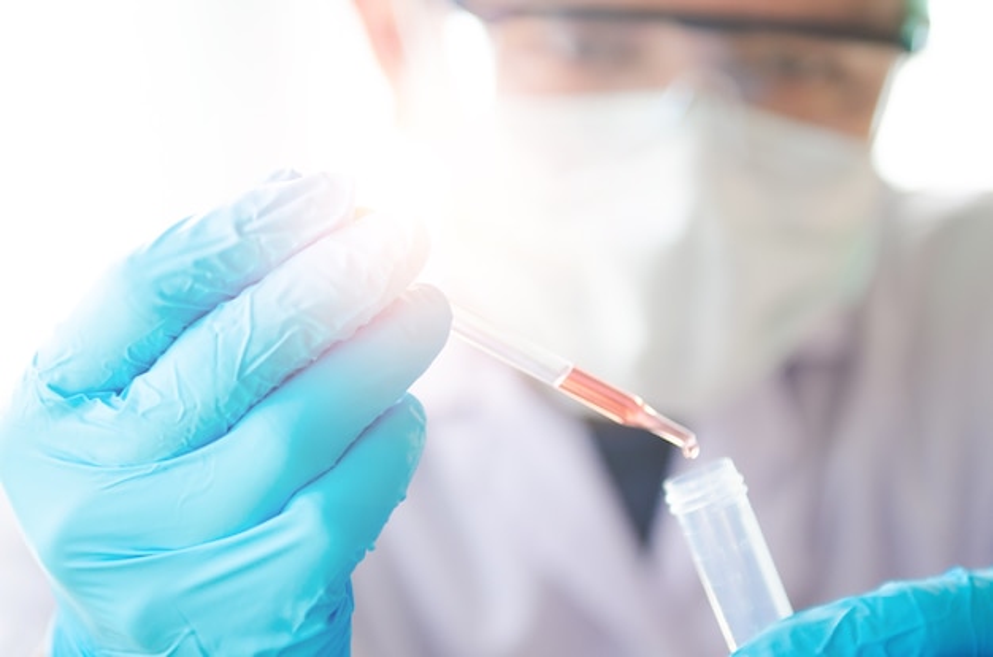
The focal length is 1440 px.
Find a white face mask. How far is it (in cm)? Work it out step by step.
Location: (660, 237)
Edges: (444, 224), (870, 249)
Apparent size = √((870 - 444)² + (249 - 224)²) = 427 px
Actual size ≈ 15.7 cm
Distance from the camera = focal length · actual size / apparent size = 1440 · 15.7 / 427 = 52.9 cm
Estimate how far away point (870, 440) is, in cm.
54.9
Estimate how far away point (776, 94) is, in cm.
54.0
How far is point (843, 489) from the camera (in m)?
0.545
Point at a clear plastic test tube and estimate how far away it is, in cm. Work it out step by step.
Location: (728, 549)
Edges: (698, 467), (759, 630)
Apparent size = √((759 - 698)² + (630 - 467)²) = 174 px
Actual size ≈ 4.3 cm
Distance from the camera = focal length · actual size / apparent size = 1440 · 4.3 / 174 = 35.6 cm
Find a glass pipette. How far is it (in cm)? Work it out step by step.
Location: (570, 380)
Edges: (452, 319), (697, 446)
Apparent size = √((697 - 452)² + (446 - 319)²) = 276 px
Actual size ≈ 6.7 cm
Distance from the camera = focal length · actual size / apparent size = 1440 · 6.7 / 276 = 35.0 cm
